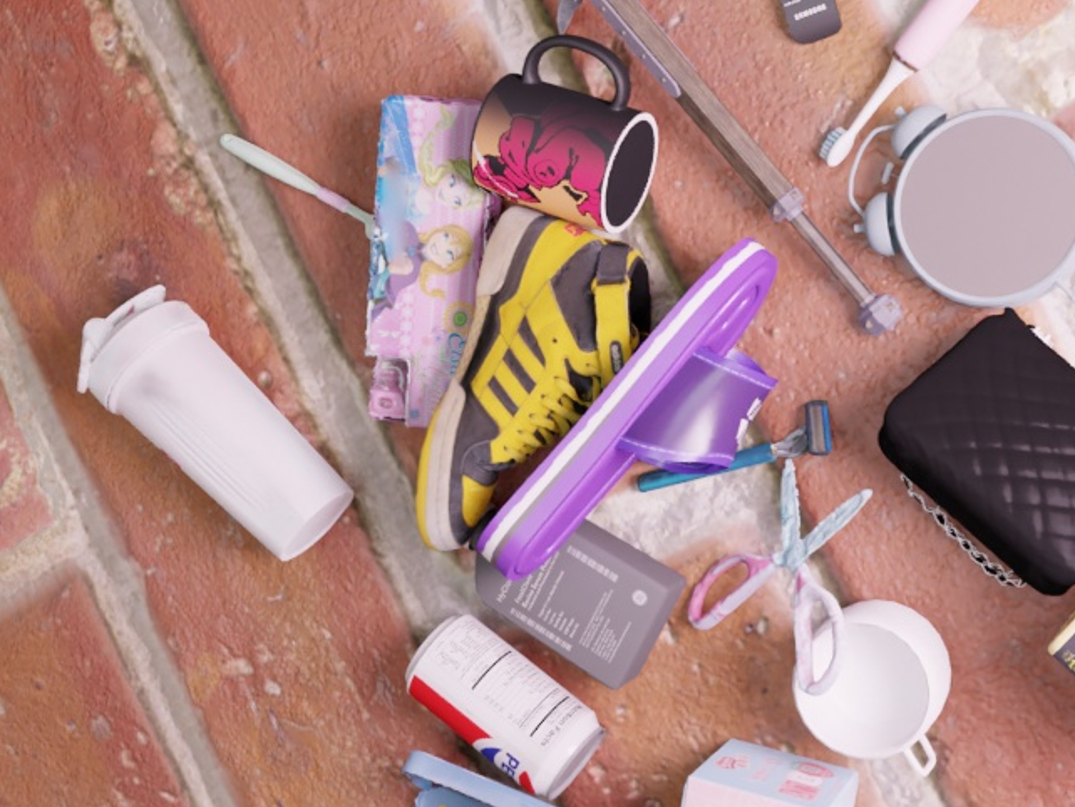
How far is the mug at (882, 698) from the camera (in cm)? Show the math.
Edge pixels: (872, 600), (872, 760)
True size across the view ≈ 10.3 cm
Apparent size = 760 - 600 = 160 px
Focal length ≈ 1540 px
Distance = focal length × true size / apparent size = 1540 × 10.3 / 160 = 99.1 cm
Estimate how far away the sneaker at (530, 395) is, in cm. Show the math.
Edge pixels: (561, 218), (454, 550)
True size across the view ≈ 23.1 cm
Apparent size = √((561 - 454)² + (550 - 218)²) = 349 px
Distance = focal length × true size / apparent size = 1540 × 23.1 / 349 = 101.9 cm
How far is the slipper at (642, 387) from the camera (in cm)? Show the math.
Edge pixels: (776, 259), (505, 578)
True size across the view ≈ 26.8 cm
Apparent size = √((776 - 505)² + (578 - 259)²) = 419 px
Distance = focal length × true size / apparent size = 1540 × 26.8 / 419 = 98.5 cm
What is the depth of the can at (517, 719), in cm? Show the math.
Edge pixels: (421, 643), (581, 770)
True size across the view ≈ 14.3 cm
Apparent size = √((581 - 421)² + (770 - 643)²) = 204 px
Distance = focal length × true size / apparent size = 1540 × 14.3 / 204 = 108.0 cm
